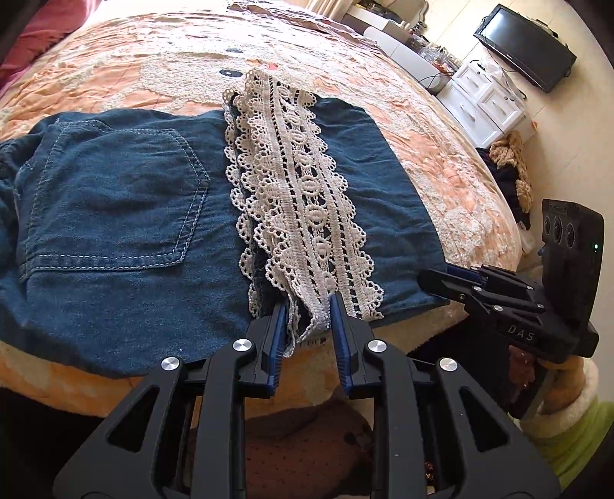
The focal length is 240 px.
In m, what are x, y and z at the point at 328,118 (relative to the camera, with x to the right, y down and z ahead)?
(0.021, -0.120, 0.199)

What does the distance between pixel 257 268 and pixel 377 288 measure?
0.07 m

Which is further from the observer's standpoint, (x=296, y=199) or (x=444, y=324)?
(x=444, y=324)

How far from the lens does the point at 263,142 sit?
0.14m

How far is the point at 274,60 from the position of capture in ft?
0.96

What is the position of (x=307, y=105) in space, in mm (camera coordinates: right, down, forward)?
(1, -125, 187)

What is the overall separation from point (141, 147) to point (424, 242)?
8.38 inches

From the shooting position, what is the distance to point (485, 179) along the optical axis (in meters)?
0.45

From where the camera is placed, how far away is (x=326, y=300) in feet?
0.37

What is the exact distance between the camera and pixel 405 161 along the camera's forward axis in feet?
0.89

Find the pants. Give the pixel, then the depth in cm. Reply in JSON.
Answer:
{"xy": [115, 199], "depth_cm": 8.7}

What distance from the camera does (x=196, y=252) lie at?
4.18 inches

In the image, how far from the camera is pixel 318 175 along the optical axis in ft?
0.48

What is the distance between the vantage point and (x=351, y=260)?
13.6 cm

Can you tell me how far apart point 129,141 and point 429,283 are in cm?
22.6

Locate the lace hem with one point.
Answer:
(307, 215)

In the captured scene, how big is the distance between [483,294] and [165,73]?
0.38 metres

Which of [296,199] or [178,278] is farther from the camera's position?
[296,199]

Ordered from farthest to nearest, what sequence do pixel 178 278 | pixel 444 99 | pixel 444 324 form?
pixel 444 99
pixel 444 324
pixel 178 278
